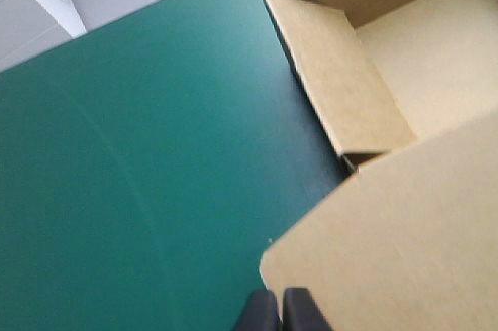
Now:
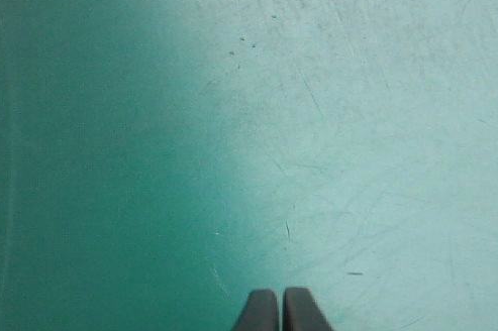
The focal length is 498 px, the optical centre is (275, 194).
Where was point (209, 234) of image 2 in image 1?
out of view
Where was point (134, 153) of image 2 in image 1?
out of view
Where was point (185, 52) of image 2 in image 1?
hidden
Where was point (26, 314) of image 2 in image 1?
out of view
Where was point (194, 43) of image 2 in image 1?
hidden
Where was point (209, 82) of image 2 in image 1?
out of view
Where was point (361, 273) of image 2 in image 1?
out of view
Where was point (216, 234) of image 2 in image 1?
out of view
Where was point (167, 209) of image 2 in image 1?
out of view
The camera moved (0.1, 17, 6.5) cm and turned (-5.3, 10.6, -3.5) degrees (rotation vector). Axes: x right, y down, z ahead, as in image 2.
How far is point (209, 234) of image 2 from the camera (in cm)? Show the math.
In image 1: out of view, so can't triangulate
Depth by eye ≈ 32.5 cm
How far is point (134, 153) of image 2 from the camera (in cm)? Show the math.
In image 1: out of view, so can't triangulate
Depth by eye ≈ 34.4 cm
